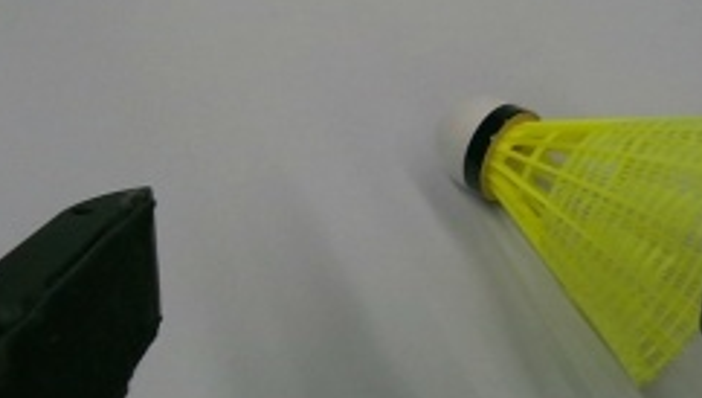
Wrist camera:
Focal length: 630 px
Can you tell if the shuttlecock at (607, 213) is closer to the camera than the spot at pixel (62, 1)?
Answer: yes
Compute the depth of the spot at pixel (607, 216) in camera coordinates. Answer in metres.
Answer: approx. 0.130 metres
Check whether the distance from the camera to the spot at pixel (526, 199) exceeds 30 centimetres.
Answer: no
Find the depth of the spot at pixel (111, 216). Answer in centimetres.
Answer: approx. 8.5 centimetres
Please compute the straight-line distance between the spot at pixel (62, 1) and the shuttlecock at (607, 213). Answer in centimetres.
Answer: approx. 20.9 centimetres
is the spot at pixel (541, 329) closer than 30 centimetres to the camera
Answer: yes
